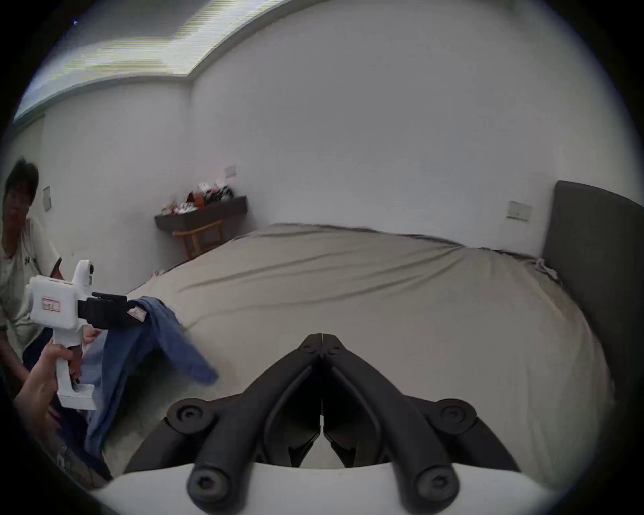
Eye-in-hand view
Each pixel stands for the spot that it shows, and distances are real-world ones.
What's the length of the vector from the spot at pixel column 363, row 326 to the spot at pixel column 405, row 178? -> 85.8 centimetres
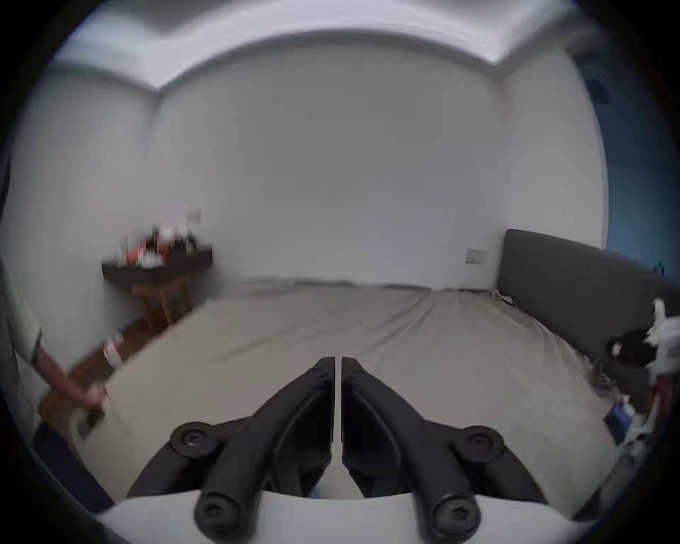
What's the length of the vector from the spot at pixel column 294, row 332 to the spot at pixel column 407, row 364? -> 46.0 centimetres
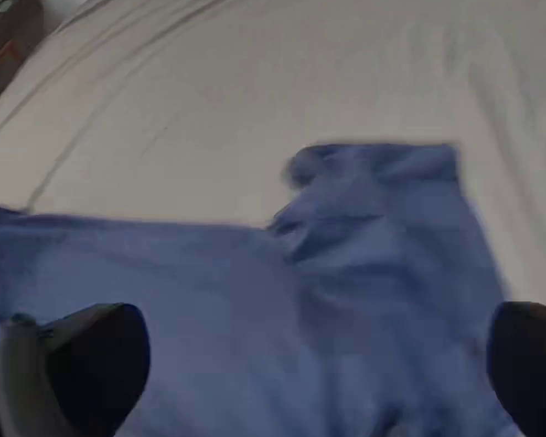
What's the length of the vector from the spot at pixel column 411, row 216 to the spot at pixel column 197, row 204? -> 20.8 centimetres
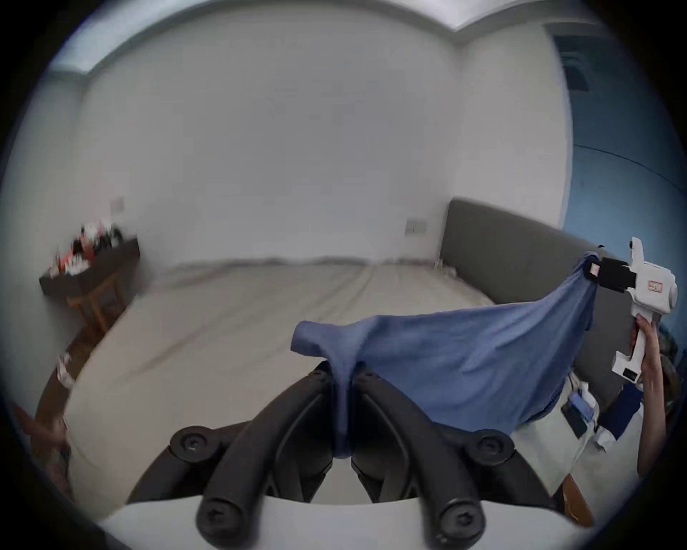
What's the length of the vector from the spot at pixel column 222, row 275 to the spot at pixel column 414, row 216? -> 128.1 centimetres
